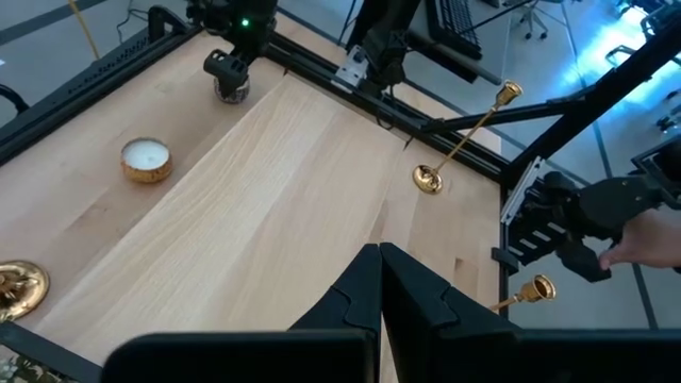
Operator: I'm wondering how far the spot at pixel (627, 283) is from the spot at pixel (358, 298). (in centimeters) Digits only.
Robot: 273.9
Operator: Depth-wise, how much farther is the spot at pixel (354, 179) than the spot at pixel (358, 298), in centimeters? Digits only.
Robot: 35.0
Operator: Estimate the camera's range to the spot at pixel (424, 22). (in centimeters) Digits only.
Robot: 93.9
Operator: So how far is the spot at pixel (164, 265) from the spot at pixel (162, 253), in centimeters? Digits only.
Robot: 1.1
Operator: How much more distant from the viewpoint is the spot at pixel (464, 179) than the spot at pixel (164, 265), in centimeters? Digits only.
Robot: 46.2
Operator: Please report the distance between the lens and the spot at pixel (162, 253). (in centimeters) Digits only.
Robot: 29.2
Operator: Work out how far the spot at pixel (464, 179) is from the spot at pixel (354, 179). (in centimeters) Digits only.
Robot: 41.4
